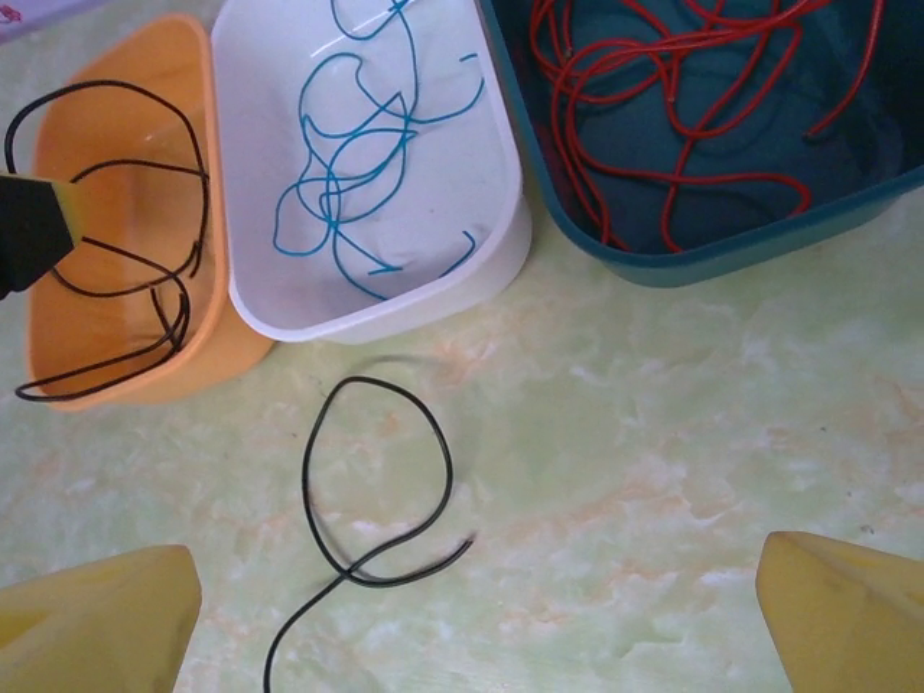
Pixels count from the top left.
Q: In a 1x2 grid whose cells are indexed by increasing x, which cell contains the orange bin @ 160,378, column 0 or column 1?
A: Column 0
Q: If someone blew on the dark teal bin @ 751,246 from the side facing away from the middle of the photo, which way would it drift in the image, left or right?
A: Left
